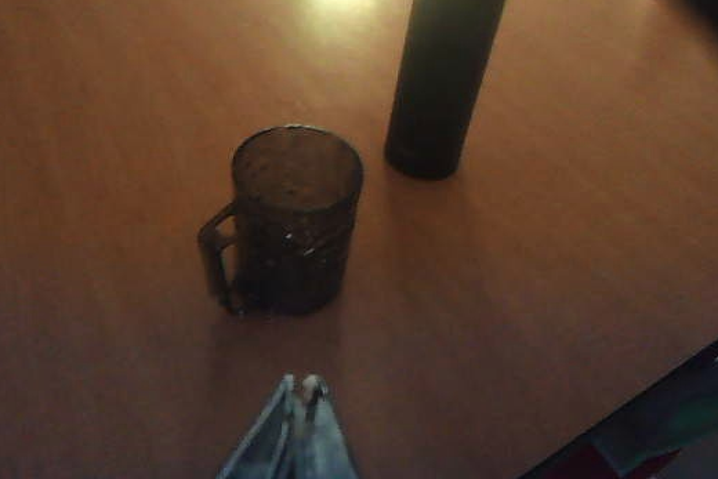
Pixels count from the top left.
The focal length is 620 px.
end effector to the thermos cup axial: 0.37 m
the thermos cup lateral position vs fingertips: 0.07 m to the right
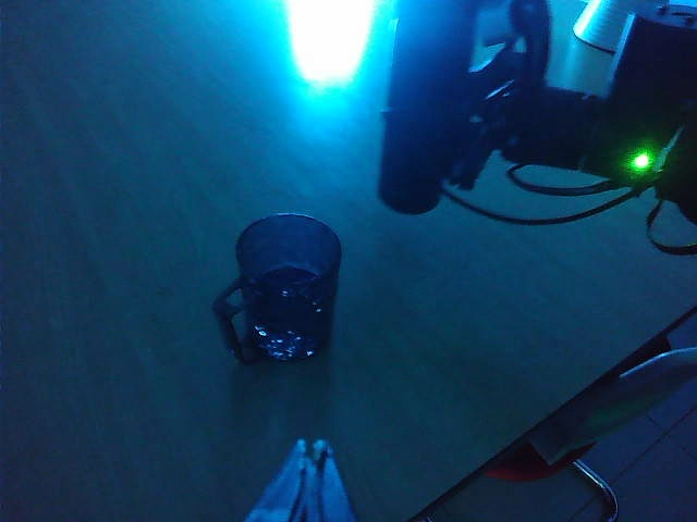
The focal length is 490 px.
end effector to the black thermos cup at [419, 109] axial: 0.31 m
the black thermos cup at [419, 109] lateral position vs fingertips: 0.05 m to the right
